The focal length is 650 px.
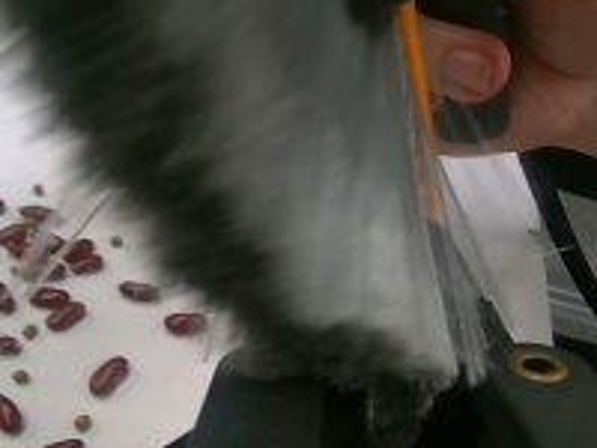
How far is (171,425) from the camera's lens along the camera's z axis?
21.2 centimetres

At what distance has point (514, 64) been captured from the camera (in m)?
0.192

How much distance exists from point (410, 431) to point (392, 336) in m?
0.016

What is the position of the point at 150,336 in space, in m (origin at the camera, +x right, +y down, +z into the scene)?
(-0.055, 0.042, 0.241)

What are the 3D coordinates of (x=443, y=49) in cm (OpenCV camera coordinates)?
(3.6, -4.4, 16.5)

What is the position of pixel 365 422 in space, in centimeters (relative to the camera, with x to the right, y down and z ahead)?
(0.9, 2.5, 8.1)

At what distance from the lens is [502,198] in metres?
0.355

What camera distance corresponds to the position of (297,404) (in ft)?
0.233

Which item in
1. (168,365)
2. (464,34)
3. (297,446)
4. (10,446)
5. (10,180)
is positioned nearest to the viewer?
(297,446)

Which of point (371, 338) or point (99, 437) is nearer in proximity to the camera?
point (371, 338)

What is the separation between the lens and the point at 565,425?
64mm

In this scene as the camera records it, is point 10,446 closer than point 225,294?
No

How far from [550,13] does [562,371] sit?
12.3 centimetres

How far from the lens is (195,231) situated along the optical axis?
64mm

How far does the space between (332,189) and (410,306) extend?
0.017m

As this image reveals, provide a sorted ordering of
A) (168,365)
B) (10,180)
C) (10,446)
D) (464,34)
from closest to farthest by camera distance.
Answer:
(464,34) → (10,446) → (168,365) → (10,180)

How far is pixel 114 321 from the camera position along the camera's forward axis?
0.244 metres

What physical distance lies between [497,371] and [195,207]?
0.039 metres

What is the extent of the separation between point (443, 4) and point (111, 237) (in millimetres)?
176

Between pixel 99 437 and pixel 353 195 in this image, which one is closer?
pixel 353 195

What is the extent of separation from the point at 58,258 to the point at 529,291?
208 mm

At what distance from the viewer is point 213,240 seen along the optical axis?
0.065 meters

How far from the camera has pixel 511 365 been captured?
7.5 centimetres
